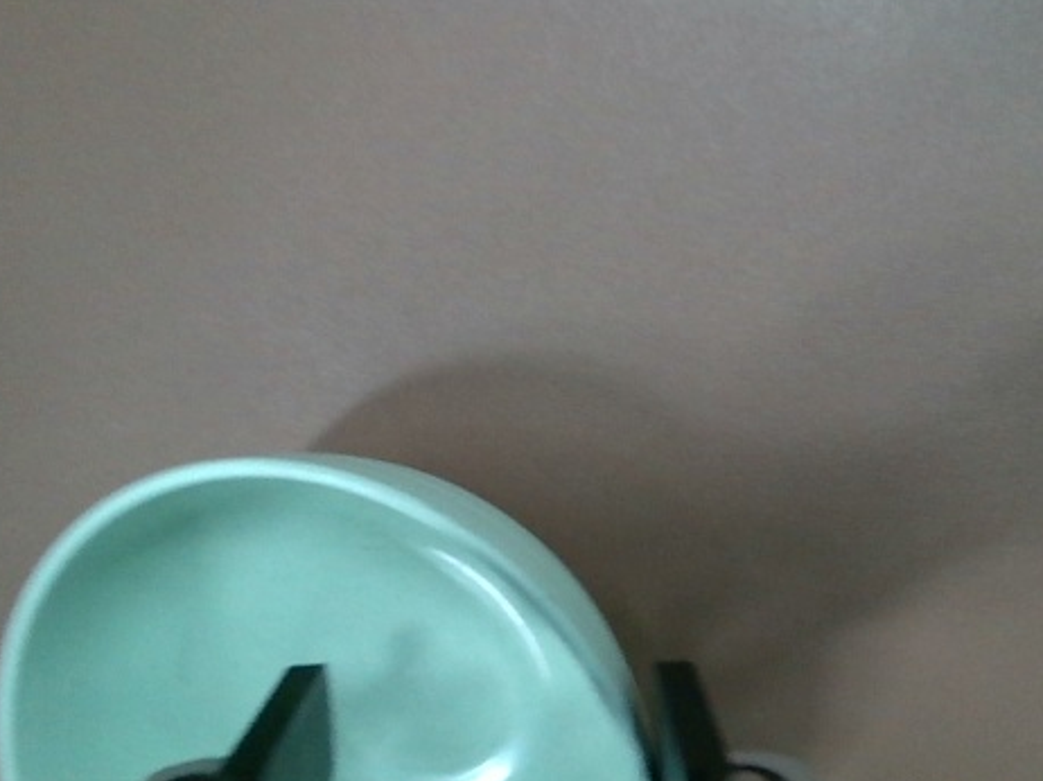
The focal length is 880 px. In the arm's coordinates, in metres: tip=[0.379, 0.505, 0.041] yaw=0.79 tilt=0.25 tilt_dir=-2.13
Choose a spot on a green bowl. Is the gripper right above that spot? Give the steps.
Green bowl: pixel (276, 624)
Spot straight below the gripper: (524, 639)
Offset right in the picture ~ -0.054 m
Offset up in the picture ~ 0.003 m
Picture right, in the arm's axes = (cos(yaw), sin(yaw)) = (cos(0.79), sin(0.79)) = (0.704, 0.710)
Picture up, in the arm's axes = (-sin(yaw), cos(yaw)) = (-0.710, 0.704)
Move = offset right * picture right + offset up * picture up = -0.054 * (0.704, 0.710) + 0.003 * (-0.710, 0.704) = (-0.040, -0.036) m
Target = tip + move = (0.379, 0.505) + (-0.040, -0.036) = (0.339, 0.469) m
Length of the move = sqrt((-0.040)**2 + (-0.036)**2) = 0.054 m
Lined up (within 0.02 m)? 0.054 >= 0.02, so no
